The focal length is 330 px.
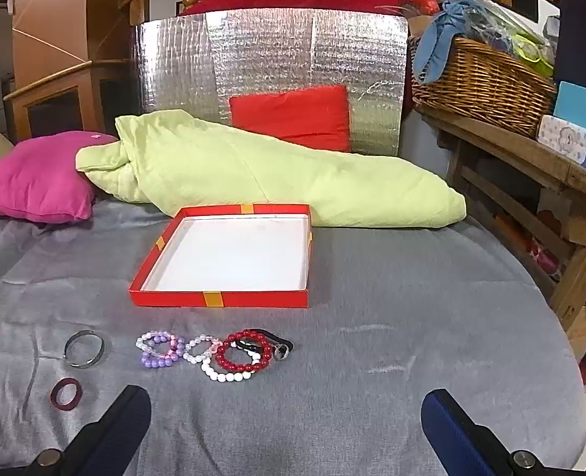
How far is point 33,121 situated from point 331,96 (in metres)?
1.13

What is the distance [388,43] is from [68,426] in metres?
1.29

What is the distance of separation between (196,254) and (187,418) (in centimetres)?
31.0

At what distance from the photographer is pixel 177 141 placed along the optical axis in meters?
0.66

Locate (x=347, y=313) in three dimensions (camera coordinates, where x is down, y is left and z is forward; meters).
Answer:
(0.101, -0.074, 0.426)

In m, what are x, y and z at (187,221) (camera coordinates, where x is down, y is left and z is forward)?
(-0.039, 0.217, 0.652)

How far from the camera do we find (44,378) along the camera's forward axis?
306mm

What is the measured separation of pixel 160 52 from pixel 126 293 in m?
1.00

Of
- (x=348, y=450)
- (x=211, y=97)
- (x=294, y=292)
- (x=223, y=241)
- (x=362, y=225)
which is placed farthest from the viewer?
(x=211, y=97)

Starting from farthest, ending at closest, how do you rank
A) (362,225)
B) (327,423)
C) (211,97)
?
1. (211,97)
2. (362,225)
3. (327,423)

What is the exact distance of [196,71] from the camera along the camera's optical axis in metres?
1.06

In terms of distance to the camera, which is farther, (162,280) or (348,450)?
(162,280)

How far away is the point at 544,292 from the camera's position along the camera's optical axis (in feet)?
2.15

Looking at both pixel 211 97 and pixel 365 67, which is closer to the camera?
pixel 365 67

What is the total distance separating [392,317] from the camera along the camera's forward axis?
422 mm

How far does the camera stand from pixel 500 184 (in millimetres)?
994

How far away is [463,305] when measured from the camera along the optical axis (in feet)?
1.47

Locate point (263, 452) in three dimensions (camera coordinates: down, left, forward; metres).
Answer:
(0.198, 0.027, 0.255)

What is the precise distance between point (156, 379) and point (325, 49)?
1.12 meters

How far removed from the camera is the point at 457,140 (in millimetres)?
1130

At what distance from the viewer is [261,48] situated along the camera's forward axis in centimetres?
102.9

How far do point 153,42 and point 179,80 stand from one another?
203 millimetres

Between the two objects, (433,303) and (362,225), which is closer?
(433,303)
